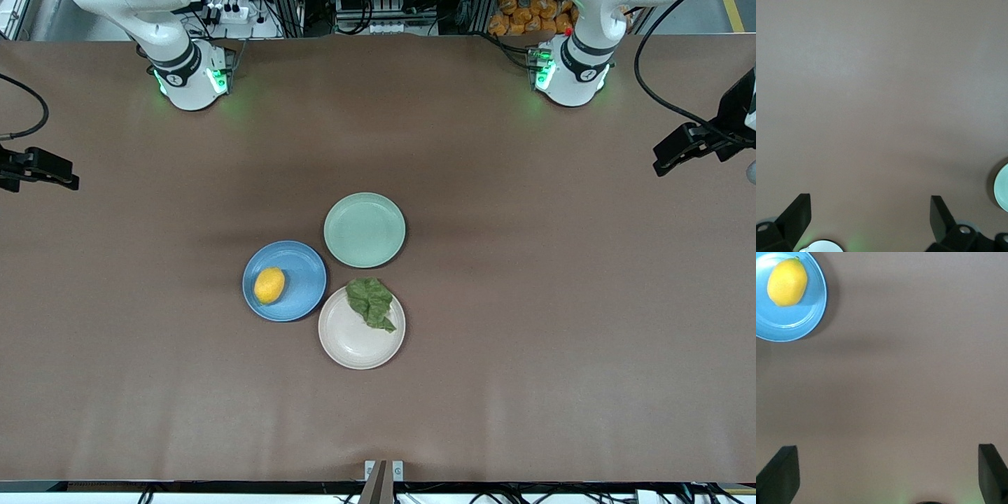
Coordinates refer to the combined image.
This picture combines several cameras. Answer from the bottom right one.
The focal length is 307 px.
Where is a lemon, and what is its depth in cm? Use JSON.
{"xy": [787, 281], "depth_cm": 51.5}
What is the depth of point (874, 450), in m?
0.67
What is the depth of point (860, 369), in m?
0.62
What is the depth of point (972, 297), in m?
0.57
